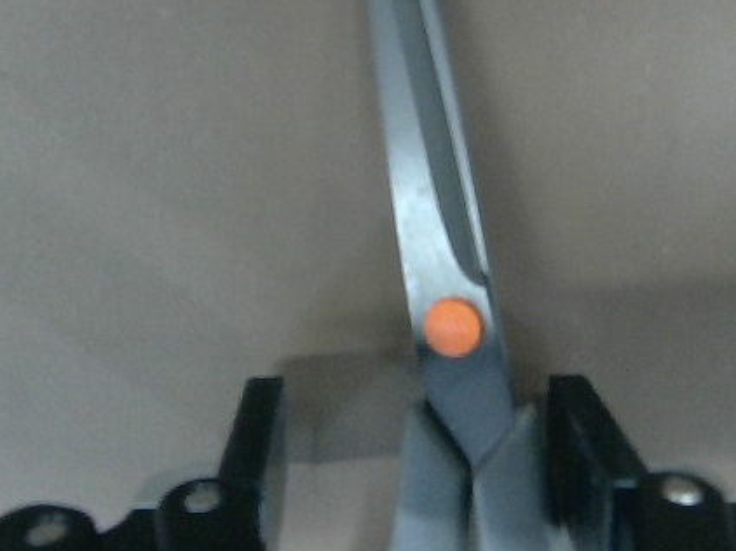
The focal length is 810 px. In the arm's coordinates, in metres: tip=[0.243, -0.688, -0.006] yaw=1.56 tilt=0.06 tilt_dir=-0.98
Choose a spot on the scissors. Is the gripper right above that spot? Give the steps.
Scissors: pixel (436, 225)
Going straight down, the gripper lands at: (414, 482)
Offset right in the image ≈ 0.003 m
Offset up in the image ≈ 0.054 m
Image right, in the arm's axes = (cos(yaw), sin(yaw)) = (cos(1.56), sin(1.56)) = (0.011, 1.000)
Image up, in the arm's axes = (-sin(yaw), cos(yaw)) = (-1.000, 0.011)
Move = offset right * image right + offset up * image up = 0.003 * (0.011, 1.000) + 0.054 * (-1.000, 0.011) = (-0.054, 0.004) m
New position = tip + move = (0.243, -0.688) + (-0.054, 0.004) = (0.189, -0.684) m
Length of the move = sqrt((-0.054)^2 + 0.004^2) = 0.054 m
Lined up (within 0.02 m)? 0.054 >= 0.02, so no
